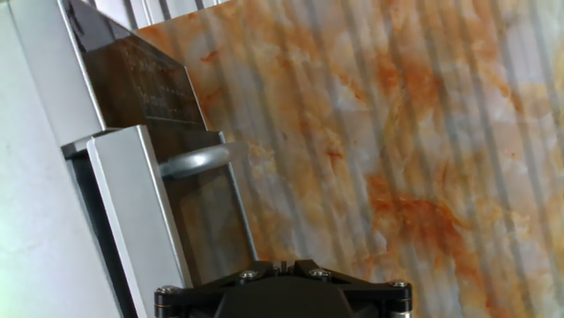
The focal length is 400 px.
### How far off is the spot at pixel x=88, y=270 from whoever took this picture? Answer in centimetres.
About 20.4 centimetres

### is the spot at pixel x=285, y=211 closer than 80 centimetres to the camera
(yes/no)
Yes

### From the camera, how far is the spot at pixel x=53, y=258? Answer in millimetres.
About 203 millimetres

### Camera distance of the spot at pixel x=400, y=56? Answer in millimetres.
About 454 millimetres

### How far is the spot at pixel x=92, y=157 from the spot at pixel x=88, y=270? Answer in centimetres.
About 5.8 centimetres

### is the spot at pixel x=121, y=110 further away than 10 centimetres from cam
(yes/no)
Yes

